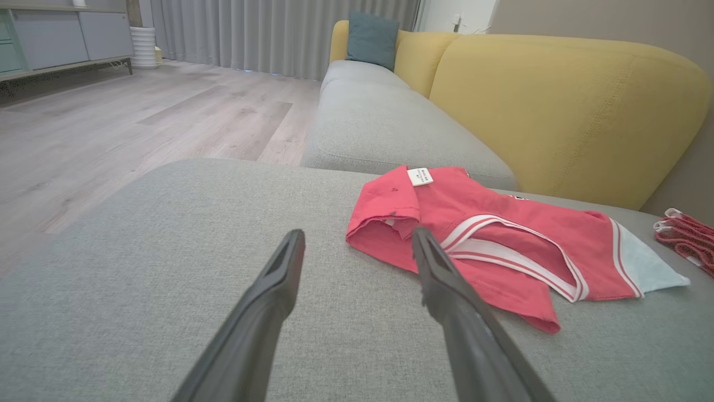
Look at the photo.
### Distance to the surface at (342,228) exceeds distance to the surface at (380,321) by how much? [centimeters] Number only.
9.4

### Does the surface at (154,349) or the surface at (342,19) sit farther from the camera?
surface at (342,19)

### At what distance from the camera does the surface at (496,249) appear? [centimeters] Number only.
29.3

### Depth to the surface at (649,88), please. [centimeters] Number only.
52.6

### How far does the camera sit from the surface at (338,114)? [centimeters] Number only.
84.6

